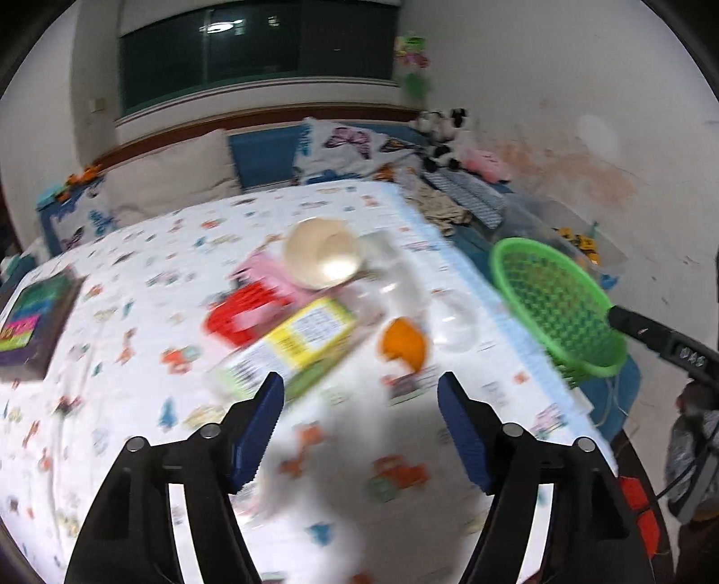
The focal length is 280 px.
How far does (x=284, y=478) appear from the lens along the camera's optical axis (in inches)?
6.47

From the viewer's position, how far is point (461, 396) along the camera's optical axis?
9.1cm

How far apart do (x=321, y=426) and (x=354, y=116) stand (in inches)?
63.31

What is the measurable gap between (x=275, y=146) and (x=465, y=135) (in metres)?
0.873

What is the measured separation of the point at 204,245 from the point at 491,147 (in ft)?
4.266

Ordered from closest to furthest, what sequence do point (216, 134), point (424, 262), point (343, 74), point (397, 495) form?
point (397, 495), point (424, 262), point (216, 134), point (343, 74)

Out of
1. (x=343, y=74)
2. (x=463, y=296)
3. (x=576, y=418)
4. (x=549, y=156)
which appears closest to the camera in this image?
(x=576, y=418)

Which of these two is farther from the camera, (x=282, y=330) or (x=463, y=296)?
(x=463, y=296)

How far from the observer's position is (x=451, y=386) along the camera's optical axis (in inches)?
3.86

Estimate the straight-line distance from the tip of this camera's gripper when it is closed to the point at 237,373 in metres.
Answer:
0.085

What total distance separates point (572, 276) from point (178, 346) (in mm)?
599

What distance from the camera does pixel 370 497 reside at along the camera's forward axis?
159 mm

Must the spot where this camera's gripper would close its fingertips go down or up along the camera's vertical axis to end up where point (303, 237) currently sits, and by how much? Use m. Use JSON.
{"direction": "up", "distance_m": 0.099}

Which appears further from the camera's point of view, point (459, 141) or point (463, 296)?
point (459, 141)

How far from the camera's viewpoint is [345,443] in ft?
0.618

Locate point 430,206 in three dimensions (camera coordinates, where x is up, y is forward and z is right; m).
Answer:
(0.406, 1.056, 0.295)

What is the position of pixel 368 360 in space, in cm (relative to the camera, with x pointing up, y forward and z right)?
(-4.9, 24.4, 0.9)

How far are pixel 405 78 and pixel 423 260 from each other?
6.248ft

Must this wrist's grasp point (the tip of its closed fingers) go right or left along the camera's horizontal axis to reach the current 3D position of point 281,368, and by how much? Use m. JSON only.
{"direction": "left", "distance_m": 0.051}

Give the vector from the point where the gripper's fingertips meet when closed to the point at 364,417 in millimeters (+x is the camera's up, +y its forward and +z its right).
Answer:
(-53, 74, 5)

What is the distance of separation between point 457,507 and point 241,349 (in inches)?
7.58

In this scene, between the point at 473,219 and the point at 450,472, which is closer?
the point at 450,472

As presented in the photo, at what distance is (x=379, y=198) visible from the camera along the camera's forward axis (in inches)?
20.03

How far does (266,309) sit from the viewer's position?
191 mm

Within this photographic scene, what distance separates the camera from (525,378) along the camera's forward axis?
0.761 feet

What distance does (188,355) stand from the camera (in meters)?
0.231

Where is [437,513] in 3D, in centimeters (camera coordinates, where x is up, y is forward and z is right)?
(-14.6, 14.9, 5.6)
